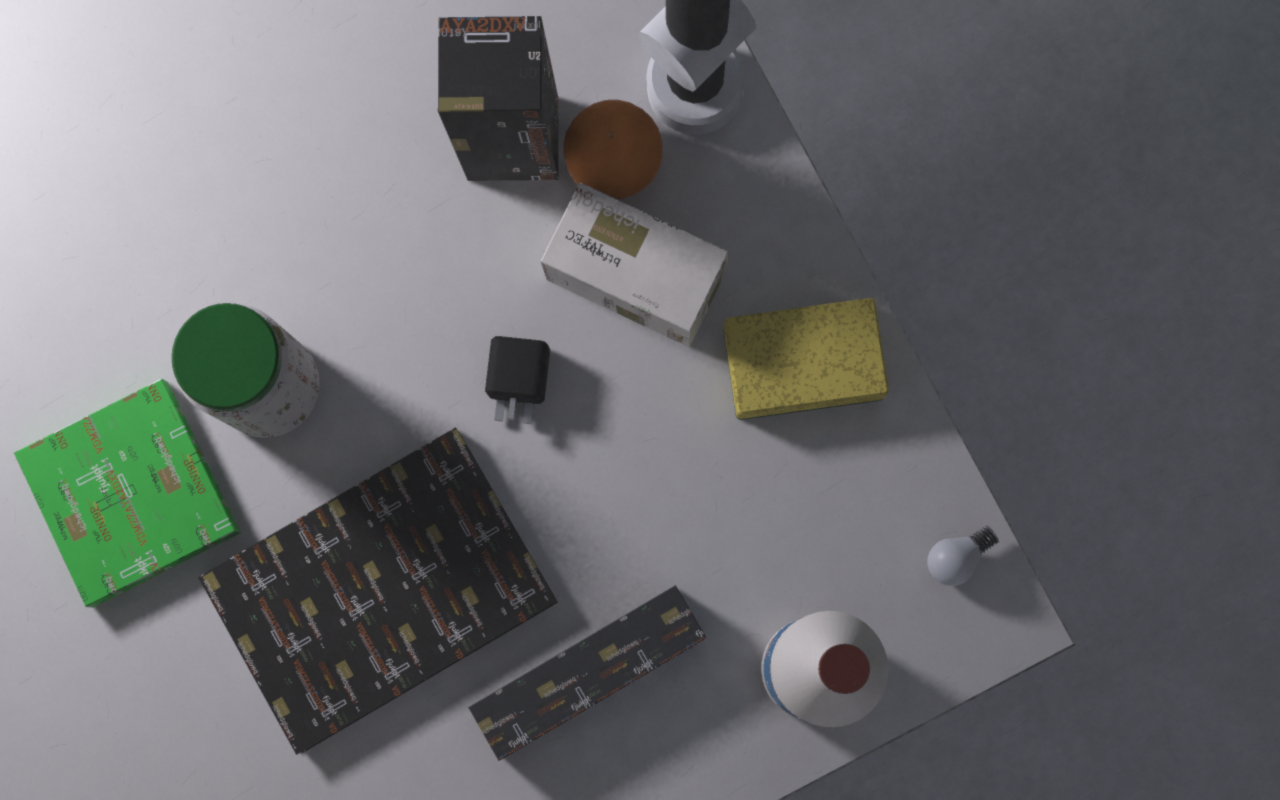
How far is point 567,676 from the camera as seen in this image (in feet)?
4.77

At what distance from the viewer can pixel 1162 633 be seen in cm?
213.2

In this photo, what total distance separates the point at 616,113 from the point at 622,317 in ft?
0.52

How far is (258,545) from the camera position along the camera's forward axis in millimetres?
1490

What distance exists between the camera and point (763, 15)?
87.92 inches

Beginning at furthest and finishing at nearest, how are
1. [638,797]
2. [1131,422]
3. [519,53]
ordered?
[1131,422] → [638,797] → [519,53]

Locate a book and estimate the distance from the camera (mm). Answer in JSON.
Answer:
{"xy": [377, 590], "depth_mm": 1484}

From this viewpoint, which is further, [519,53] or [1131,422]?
[1131,422]

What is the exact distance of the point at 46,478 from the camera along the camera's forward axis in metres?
1.50

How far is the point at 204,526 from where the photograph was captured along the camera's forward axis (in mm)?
1491

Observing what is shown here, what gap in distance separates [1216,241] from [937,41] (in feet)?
1.25

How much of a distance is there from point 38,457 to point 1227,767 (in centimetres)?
129.0

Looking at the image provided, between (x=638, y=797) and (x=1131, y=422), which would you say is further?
(x=1131, y=422)

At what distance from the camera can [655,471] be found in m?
1.51

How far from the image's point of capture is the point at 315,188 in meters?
1.55

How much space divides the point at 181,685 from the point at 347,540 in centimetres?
16.8

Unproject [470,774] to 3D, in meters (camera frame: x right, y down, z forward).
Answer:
(-0.127, 0.280, 1.482)

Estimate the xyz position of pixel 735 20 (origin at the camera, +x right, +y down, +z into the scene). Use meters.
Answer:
(0.067, -0.266, 1.388)
